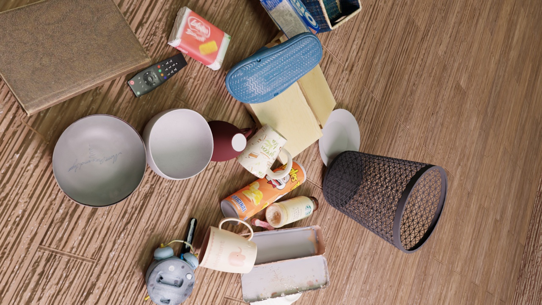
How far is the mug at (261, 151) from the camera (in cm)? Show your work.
Opposite edges: (248, 140), (289, 172)
True size across the view ≈ 11.0 cm
Size in pixels = √((289 − 248)² + (172 − 140)²) = 52 px
Focal length ≈ 390 px
Depth = focal length × true size / size in pixels = 390 × 11.0 / 52 = 82.5 cm
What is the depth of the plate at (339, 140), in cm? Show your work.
Opposite edges: (331, 112), (331, 161)
True size across the view ≈ 13.5 cm
Size in pixels = 161 − 112 = 49 px
Depth = focal length × true size / size in pixels = 390 × 13.5 / 49 = 107.4 cm
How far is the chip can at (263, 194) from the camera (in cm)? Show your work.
Opposite edges: (223, 215), (304, 168)
True size across the view ≈ 21.2 cm
Size in pixels = √((304 − 223)² + (215 − 168)²) = 94 px
Depth = focal length × true size / size in pixels = 390 × 21.2 / 94 = 88.0 cm
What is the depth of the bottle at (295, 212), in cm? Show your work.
Opposite edges: (266, 219), (317, 200)
True size across the view ≈ 13.3 cm
Size in pixels = √((317 − 266)² + (219 − 200)²) = 54 px
Depth = focal length × true size / size in pixels = 390 × 13.3 / 54 = 96.1 cm
